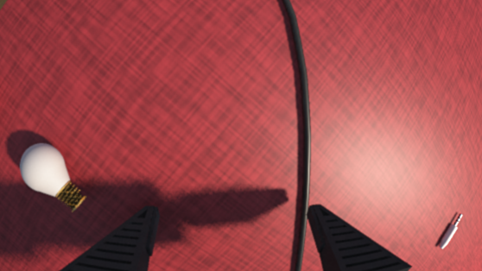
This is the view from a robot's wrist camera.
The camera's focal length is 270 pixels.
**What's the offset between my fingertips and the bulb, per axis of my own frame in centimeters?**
8.7 left; 3.3 up; 1.2 back

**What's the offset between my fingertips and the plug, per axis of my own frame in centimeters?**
20.8 right; 7.0 down; 0.2 forward

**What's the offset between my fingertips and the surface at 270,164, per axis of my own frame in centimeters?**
2.0 right; 1.6 up; 1.9 forward

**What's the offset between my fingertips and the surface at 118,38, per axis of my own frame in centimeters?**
5.8 left; 8.1 up; 3.7 forward

